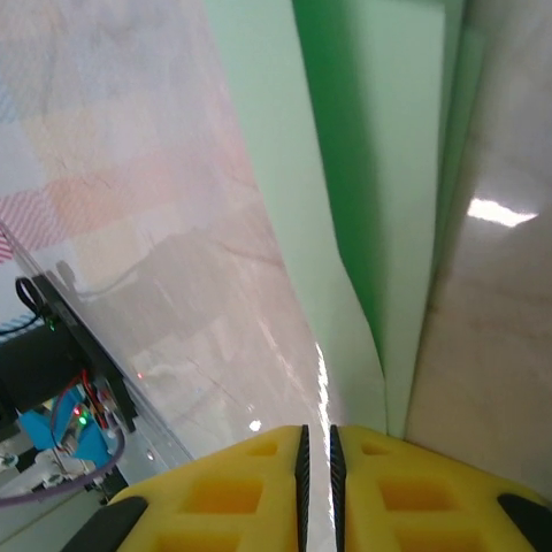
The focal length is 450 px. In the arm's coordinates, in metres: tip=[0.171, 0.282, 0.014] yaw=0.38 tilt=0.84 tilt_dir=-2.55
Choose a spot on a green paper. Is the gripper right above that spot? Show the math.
Green paper: at (255, 35)
Spot straight below the gripper: (344, 428)
Offset right in the picture ~ -0.018 m
Offset up in the picture ~ 0.073 m
Picture right, in the arm's axes = (cos(yaw), sin(yaw)) = (cos(0.38), sin(0.38)) = (0.929, 0.371)
Picture up, in the arm's axes = (-sin(yaw), cos(yaw)) = (-0.371, 0.929)
Move = offset right * picture right + offset up * picture up = -0.018 * (0.929, 0.371) + 0.073 * (-0.371, 0.929) = (-0.044, 0.061) m
Target = tip + move = (0.171, 0.282) + (-0.044, 0.061) = (0.127, 0.343) m
Distance to move = sqrt((-0.044)**2 + 0.061**2) = 0.075 m
Lined up (within 0.02 m)? 0.075 >= 0.02, so no
